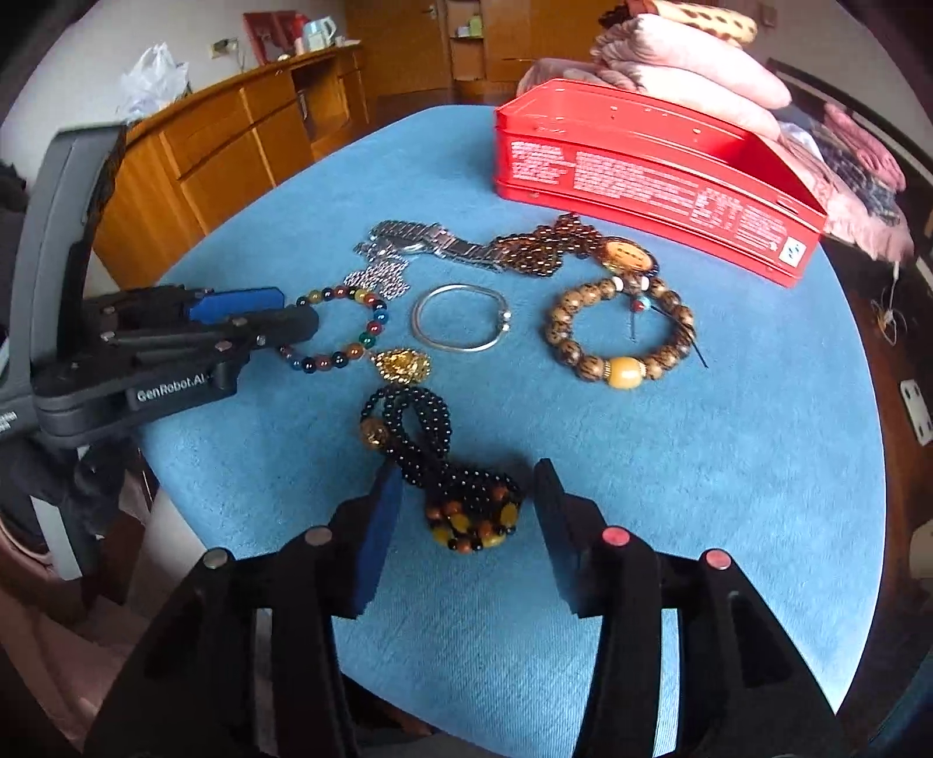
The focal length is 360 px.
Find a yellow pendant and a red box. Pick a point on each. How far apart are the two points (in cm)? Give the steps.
Yellow pendant: pixel (403, 367), depth ≈ 15.5 cm
Red box: pixel (639, 161), depth ≈ 17.2 cm
Offset across the image ≈ 18.7 cm
Depth offset = 17.2 - 15.5 = 1.7 cm
Total distance = √(offset across the image² + depth offset²) = √(18.7² + 1.7²) = 18.8 cm
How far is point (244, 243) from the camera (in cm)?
24.5
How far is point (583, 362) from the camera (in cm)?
14.2
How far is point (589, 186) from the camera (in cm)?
20.3
